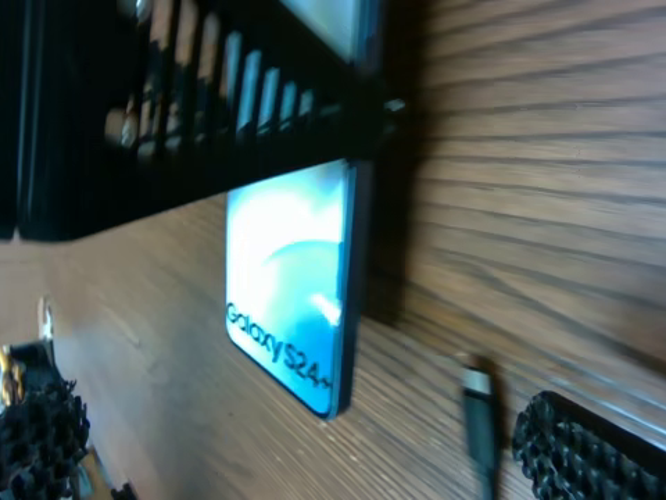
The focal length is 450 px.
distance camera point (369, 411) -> about 17.6 centimetres
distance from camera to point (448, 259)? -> about 14.0 centimetres
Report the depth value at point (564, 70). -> about 10.9 centimetres
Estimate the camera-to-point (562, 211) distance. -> about 11.4 centimetres
